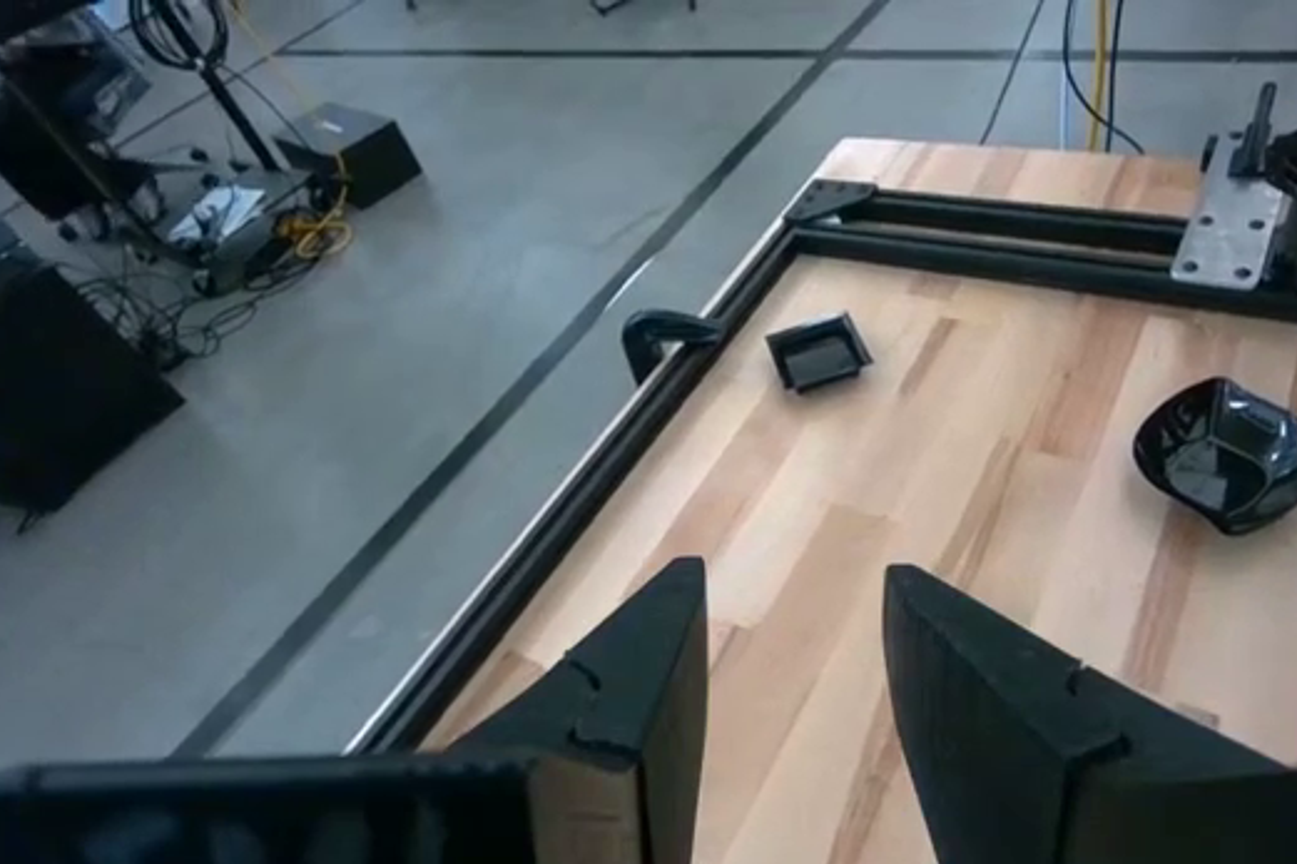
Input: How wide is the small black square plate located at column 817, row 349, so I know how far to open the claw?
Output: 61 mm
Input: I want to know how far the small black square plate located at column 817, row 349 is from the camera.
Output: 571 mm
